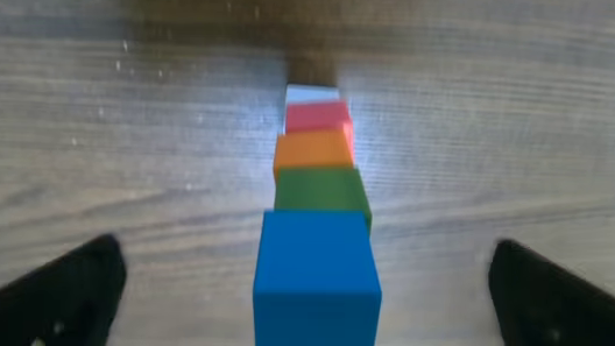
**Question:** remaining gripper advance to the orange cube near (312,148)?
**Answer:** That'd be 4.1 cm.

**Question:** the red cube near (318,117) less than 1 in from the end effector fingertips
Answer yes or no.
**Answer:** No

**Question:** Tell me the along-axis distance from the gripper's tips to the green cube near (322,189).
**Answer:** Estimated 1.9 cm.

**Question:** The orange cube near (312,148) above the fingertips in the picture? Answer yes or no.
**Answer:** Yes.

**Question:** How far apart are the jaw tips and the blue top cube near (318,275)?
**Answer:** About 2.3 cm from the blue top cube near (318,275).

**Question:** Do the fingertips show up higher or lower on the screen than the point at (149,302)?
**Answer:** In the photo, the fingertips appear higher than the point at (149,302).

